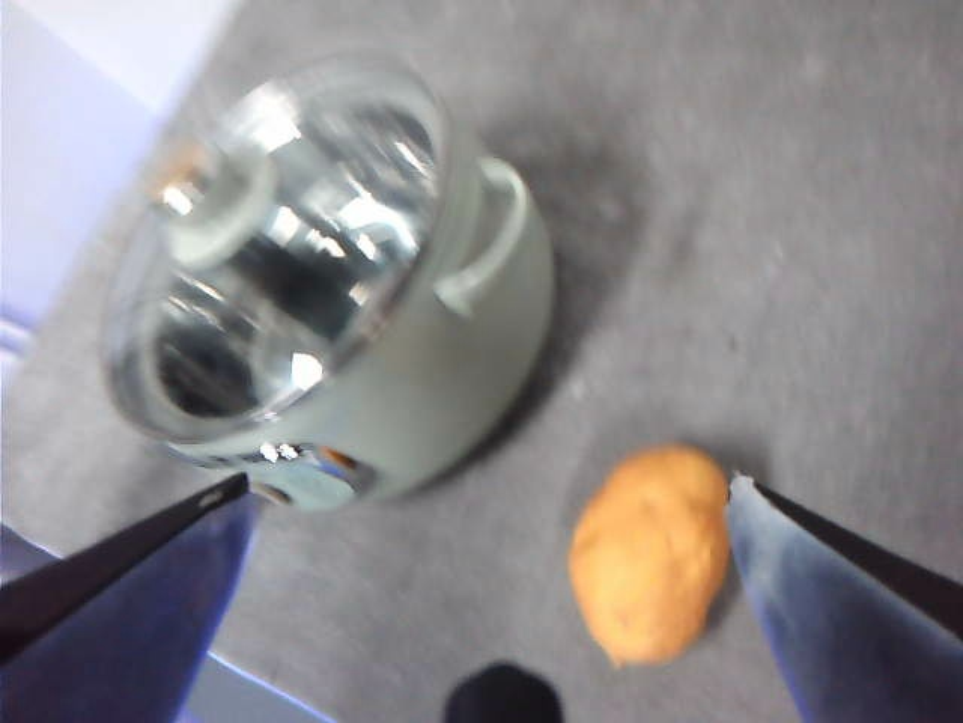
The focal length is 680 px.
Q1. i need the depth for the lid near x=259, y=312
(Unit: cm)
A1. The depth is 47.3 centimetres.

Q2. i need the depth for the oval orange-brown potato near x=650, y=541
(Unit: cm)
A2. The depth is 28.3 centimetres.

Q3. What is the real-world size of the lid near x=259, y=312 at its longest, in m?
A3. It measures roughly 0.233 metres.

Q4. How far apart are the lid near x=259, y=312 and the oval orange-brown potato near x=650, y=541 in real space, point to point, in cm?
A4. Around 31.6 centimetres.

